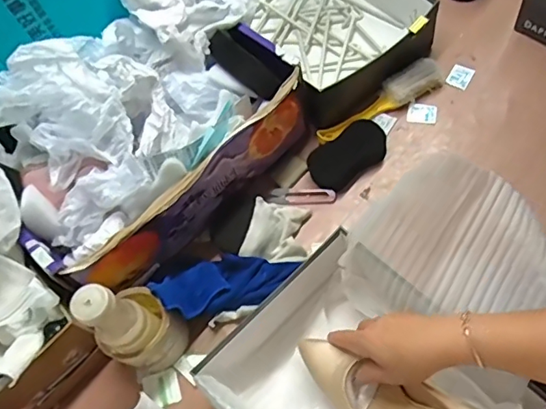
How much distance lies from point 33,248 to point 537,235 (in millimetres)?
564

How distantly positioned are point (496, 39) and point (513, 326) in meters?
0.597

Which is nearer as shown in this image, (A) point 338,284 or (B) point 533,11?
(A) point 338,284

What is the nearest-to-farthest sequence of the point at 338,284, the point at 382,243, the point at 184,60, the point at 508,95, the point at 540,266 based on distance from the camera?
the point at 540,266 → the point at 382,243 → the point at 338,284 → the point at 184,60 → the point at 508,95

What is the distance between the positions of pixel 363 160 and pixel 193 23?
314 millimetres

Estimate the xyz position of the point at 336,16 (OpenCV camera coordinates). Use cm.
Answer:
(11.3, -32.7, 90.4)

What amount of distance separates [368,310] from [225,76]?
0.362 m

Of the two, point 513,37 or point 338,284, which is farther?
point 513,37

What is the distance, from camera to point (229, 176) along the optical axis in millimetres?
710

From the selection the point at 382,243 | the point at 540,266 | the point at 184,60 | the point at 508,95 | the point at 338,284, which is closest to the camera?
the point at 540,266

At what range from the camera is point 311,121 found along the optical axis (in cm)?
81.2

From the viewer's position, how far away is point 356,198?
0.749 meters

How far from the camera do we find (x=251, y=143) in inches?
28.19

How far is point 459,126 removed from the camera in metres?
0.785

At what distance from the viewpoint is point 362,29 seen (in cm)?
87.9

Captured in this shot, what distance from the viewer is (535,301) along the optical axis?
531 mm

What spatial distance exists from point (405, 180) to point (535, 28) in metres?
0.483

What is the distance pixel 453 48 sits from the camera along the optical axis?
851mm

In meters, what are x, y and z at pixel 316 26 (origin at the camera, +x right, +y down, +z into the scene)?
(0.077, -0.308, 0.901)

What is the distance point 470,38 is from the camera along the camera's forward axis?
84.1cm

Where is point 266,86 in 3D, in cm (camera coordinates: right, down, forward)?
(-0.7, -15.9, 71.0)

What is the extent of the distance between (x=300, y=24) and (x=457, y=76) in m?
0.286

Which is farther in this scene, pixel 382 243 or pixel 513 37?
pixel 513 37
